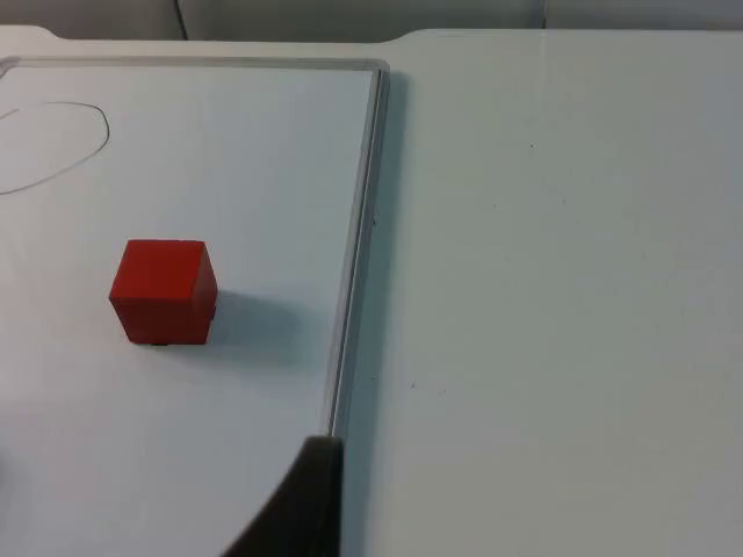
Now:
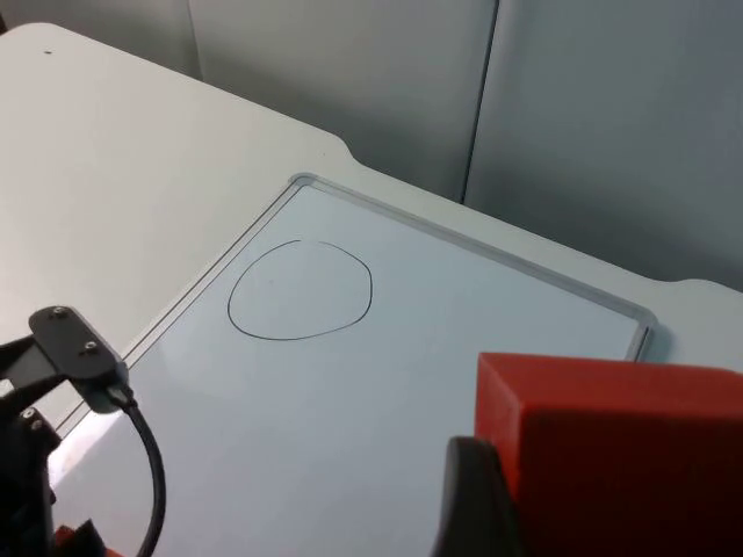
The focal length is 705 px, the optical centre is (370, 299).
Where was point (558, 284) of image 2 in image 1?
[292, 67]
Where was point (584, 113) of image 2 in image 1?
out of view
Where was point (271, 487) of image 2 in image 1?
[50, 305]
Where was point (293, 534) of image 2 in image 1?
[86, 331]
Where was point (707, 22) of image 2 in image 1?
out of view
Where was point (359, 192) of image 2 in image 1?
[70, 56]
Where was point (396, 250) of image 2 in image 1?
[123, 87]
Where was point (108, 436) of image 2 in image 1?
out of view
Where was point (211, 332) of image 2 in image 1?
out of view
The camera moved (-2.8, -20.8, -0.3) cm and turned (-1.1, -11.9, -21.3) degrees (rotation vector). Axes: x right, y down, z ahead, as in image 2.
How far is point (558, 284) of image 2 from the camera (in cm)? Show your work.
Match in image 1: (292, 67)
Lens distortion: small
Corrected for the turn = (292, 67) rotated by (1.1, 11.9, 21.3) degrees = (530, 64)
Shift in y = 64 - 284 = -220 px
Pixels from centre = 64 - 299 = -235 px
Depth = (focal length * move down - pixels from centre * move ahead) / shift = (705 * (-20.8) - (-235) * (-0.3)) / (-220) = (-14664 - 70.5) / (-220) = -14734.5 / (-220) = 67.0 cm
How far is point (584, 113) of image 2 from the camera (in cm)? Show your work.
Match in image 1: out of view, so can't triangulate
Estimated depth ~ 67.6 cm
